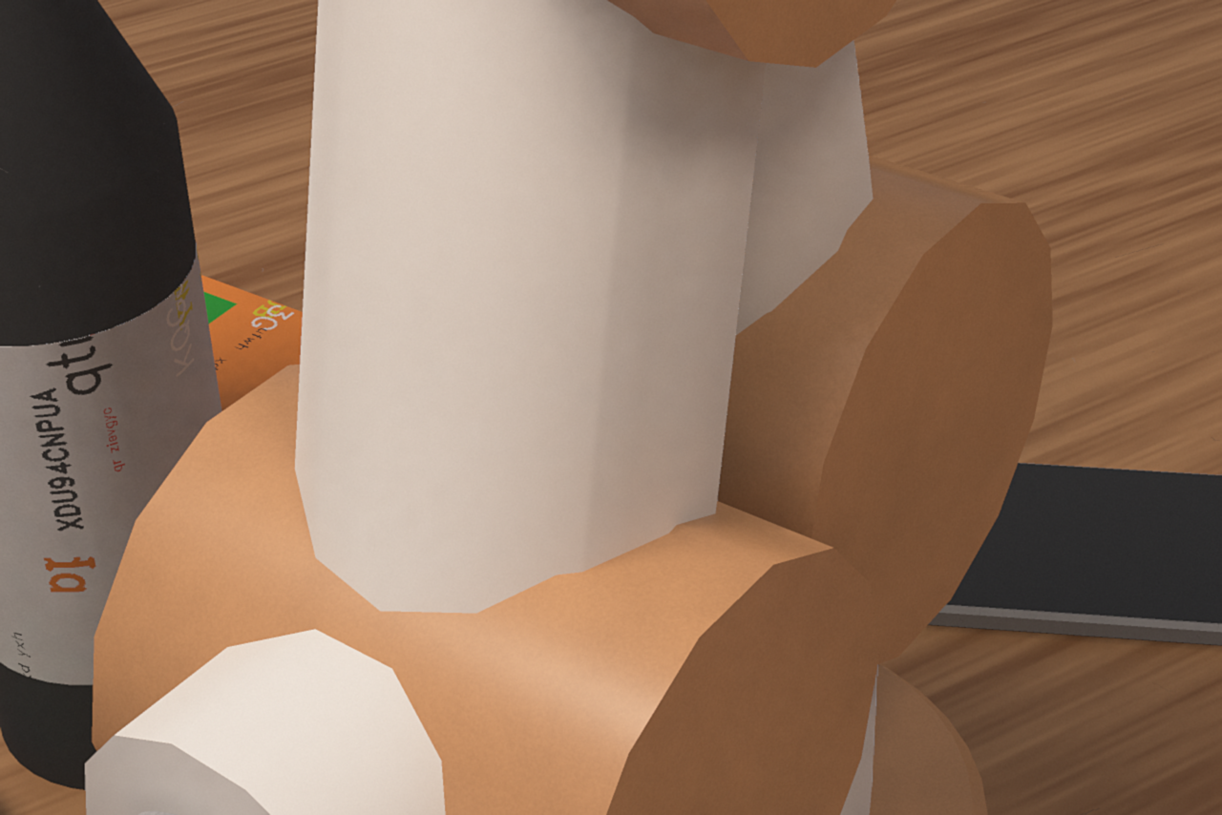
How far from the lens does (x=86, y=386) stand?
1.931 feet

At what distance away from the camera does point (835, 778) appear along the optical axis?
1.578ft

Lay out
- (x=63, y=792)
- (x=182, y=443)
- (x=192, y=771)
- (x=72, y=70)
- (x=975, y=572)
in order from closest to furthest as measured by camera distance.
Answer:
1. (x=192, y=771)
2. (x=72, y=70)
3. (x=182, y=443)
4. (x=63, y=792)
5. (x=975, y=572)

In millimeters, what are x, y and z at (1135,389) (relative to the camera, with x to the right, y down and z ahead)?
(178, -6, 809)

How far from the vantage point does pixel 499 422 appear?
41.0 cm

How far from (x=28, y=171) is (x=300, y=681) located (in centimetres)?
18.9

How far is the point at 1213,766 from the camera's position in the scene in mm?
661

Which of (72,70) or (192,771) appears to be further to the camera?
(72,70)

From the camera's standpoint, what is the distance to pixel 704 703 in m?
0.42

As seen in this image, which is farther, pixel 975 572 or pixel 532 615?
pixel 975 572

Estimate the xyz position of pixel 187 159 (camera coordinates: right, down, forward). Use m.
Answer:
(-0.170, -0.100, 0.957)

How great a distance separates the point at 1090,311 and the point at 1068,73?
182mm

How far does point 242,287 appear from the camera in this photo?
878mm

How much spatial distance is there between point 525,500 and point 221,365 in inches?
12.54

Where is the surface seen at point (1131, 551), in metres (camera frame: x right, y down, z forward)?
(0.159, 0.044, 0.726)

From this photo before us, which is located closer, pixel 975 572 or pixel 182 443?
pixel 182 443

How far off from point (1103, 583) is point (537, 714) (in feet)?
1.13

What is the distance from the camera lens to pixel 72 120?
1.834 ft

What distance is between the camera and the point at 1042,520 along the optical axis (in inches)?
29.09

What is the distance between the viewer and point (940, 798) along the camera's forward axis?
0.60 metres

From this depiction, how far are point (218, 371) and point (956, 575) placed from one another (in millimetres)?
266

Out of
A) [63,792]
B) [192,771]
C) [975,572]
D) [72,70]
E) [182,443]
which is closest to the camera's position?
[192,771]

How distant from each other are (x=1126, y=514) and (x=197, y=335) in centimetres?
30.0
